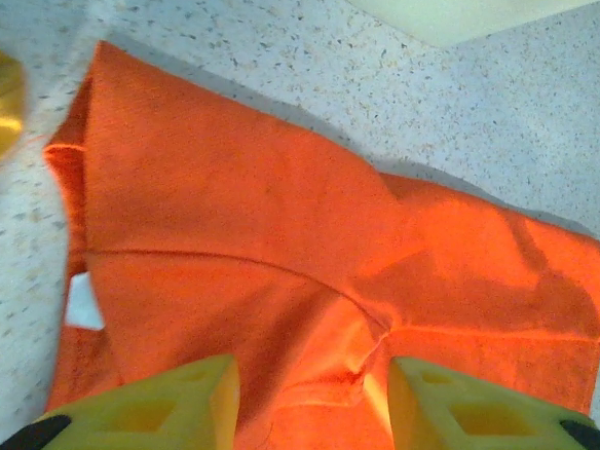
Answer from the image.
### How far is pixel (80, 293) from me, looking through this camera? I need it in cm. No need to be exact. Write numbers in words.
Eighteen centimetres

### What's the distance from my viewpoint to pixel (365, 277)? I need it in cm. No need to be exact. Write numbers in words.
Twenty-five centimetres

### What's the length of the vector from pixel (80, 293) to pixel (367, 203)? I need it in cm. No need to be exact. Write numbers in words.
Sixteen centimetres

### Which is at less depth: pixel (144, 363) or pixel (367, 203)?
Pixel (144, 363)

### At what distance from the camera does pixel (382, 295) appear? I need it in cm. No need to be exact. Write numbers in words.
Twenty-five centimetres

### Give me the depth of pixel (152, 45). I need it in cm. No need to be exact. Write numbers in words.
Nineteen centimetres

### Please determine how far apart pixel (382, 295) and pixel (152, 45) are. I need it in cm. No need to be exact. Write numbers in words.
Nineteen centimetres

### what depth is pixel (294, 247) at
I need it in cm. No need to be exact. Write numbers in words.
Twenty-two centimetres

